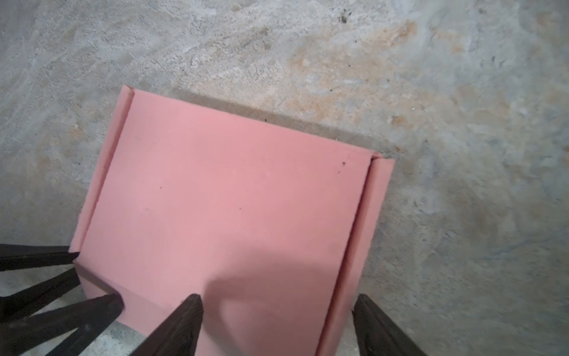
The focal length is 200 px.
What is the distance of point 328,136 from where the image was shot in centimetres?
14.3

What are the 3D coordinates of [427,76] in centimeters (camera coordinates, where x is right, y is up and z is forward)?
(10.5, 7.4, 13.6)

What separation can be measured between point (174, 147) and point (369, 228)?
110 mm

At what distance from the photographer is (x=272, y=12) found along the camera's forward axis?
0.163 meters

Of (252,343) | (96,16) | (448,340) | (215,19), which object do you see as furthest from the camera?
(96,16)

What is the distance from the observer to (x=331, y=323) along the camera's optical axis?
0.089m

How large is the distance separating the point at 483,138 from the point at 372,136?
0.065 meters

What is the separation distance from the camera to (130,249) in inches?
4.47

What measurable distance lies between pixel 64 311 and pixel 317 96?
0.187m

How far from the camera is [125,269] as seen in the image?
0.373 feet

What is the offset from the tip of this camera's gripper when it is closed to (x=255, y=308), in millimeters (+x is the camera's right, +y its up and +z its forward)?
(-7, -1, 1)

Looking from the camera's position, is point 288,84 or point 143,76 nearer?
point 288,84

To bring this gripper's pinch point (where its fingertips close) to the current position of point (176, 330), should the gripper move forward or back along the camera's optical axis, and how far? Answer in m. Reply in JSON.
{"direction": "back", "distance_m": 0.023}

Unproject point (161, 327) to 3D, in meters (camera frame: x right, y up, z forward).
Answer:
(-0.040, -0.046, 0.072)

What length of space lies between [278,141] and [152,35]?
177 millimetres

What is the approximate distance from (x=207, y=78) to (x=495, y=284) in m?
0.236

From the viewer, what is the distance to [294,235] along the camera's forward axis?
9.5cm

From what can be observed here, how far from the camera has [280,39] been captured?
15.9 centimetres

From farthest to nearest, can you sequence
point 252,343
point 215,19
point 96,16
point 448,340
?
point 96,16
point 215,19
point 448,340
point 252,343

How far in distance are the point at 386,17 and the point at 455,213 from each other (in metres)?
0.137

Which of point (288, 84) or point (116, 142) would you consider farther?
point (288, 84)

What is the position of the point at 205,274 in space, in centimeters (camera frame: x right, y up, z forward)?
(-3.5, -3.9, 10.2)

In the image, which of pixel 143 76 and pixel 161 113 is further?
pixel 143 76

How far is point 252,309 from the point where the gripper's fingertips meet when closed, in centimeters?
1.0

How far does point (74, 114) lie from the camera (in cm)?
18.7

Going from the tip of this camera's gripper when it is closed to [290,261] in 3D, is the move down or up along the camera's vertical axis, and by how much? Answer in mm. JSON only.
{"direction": "up", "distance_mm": 20}

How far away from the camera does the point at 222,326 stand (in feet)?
0.324
